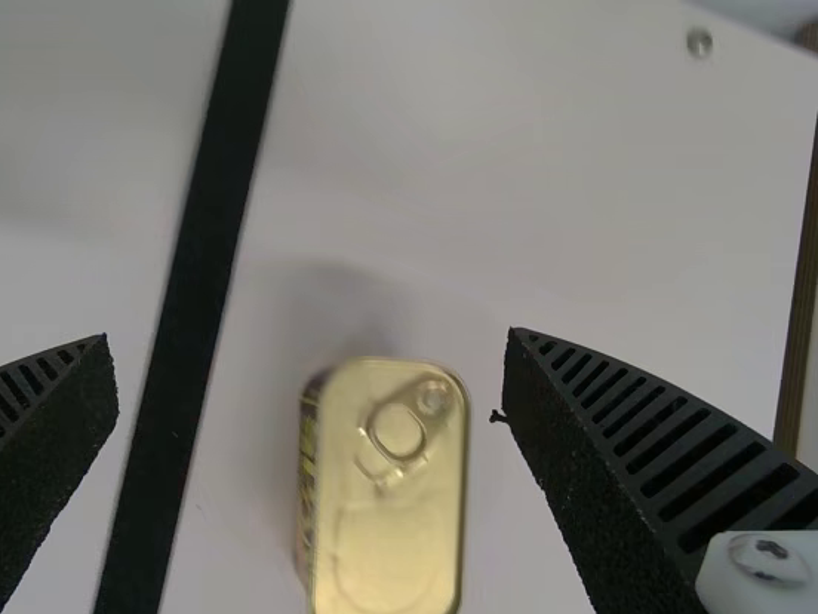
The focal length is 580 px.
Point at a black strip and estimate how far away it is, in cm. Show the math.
Location: (184, 347)
Edges: (153, 349), (211, 363)
Size in pixels = √((211 − 153)² + (363 − 349)²) = 60 px
Real size ≈ 2.3 cm
Depth = focal length × real size / size in pixels = 580 × 2.3 / 60 = 22.2 cm
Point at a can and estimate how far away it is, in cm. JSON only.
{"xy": [384, 421], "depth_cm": 20.4}
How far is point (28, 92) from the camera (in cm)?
22.1
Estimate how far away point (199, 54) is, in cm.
23.6
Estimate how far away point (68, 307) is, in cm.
22.2
